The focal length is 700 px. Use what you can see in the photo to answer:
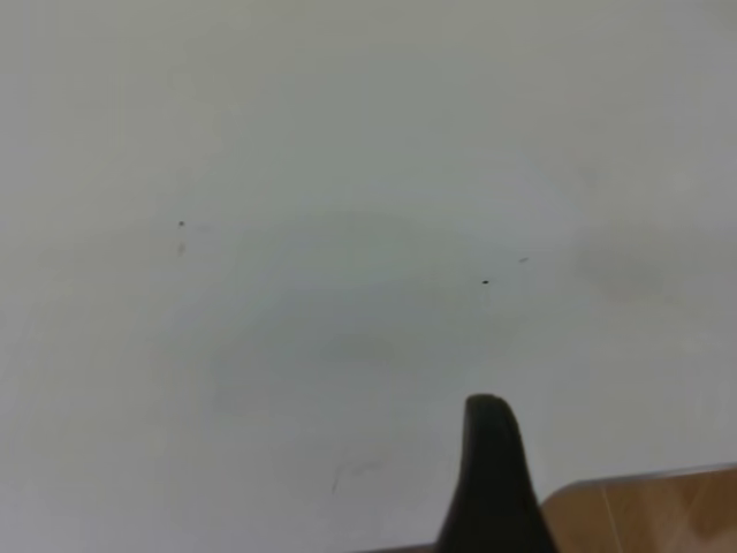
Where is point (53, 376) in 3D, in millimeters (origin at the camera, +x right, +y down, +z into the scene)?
(-198, 56, 438)

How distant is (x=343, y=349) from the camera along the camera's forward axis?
0.448 meters

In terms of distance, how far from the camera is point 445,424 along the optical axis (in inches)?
16.82

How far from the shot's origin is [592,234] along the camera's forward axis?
1.595ft

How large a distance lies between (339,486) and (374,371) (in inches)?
2.87

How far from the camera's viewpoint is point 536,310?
461 millimetres

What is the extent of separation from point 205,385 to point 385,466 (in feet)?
0.397

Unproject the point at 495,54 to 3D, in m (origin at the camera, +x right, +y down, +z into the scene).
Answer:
(0.094, -0.181, 0.556)

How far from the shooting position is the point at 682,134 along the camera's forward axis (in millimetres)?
523

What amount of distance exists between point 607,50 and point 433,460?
353mm

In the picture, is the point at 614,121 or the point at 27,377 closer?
the point at 27,377

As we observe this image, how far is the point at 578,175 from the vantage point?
50.8cm

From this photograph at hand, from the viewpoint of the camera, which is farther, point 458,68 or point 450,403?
point 458,68

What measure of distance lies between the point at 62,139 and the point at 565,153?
14.40 inches

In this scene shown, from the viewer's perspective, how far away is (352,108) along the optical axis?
0.533m

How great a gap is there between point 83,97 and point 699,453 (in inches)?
19.28

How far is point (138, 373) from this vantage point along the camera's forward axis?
439 millimetres

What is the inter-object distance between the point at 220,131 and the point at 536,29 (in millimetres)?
263

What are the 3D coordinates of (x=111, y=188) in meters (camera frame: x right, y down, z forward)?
(-0.186, -0.068, 0.499)

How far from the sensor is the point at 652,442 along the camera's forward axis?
424 millimetres

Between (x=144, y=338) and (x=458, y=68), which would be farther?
(x=458, y=68)
